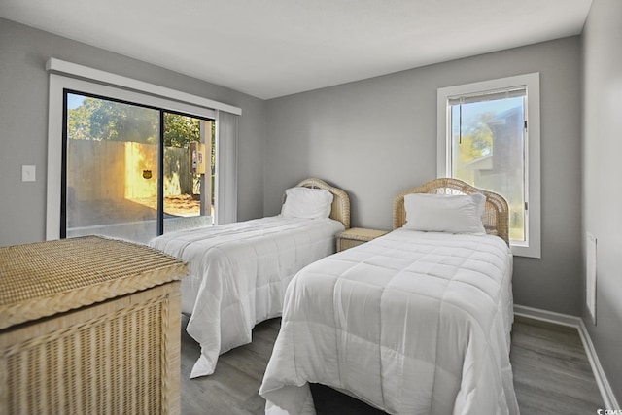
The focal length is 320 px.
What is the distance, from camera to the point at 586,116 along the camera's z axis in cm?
244

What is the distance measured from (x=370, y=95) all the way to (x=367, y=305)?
2.98 metres

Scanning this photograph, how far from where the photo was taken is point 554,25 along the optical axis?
8.34 feet

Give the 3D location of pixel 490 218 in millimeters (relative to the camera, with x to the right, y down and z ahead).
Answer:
(1711, 102, 3016)

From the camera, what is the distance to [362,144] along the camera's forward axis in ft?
12.7

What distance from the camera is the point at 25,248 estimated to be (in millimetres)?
771

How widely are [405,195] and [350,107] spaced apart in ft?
4.55

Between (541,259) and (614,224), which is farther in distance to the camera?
(541,259)

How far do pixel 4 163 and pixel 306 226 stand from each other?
100 inches

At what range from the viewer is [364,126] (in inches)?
152

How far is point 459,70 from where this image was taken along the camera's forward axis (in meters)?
3.23

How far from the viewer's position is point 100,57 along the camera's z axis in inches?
115

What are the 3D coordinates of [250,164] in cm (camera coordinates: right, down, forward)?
(-88, -62, 457)

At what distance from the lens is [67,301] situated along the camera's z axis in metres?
0.47

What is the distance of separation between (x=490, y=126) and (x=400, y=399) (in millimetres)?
2787

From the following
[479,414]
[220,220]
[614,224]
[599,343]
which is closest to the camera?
[479,414]

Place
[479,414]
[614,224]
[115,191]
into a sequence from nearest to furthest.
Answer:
[479,414]
[614,224]
[115,191]

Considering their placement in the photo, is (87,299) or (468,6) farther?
(468,6)

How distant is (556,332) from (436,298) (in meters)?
2.02

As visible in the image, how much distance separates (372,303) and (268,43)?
8.16ft

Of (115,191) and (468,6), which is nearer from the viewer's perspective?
(468,6)

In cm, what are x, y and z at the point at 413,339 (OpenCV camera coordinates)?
(43, 56, 133)

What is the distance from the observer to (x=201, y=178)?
4.03 meters
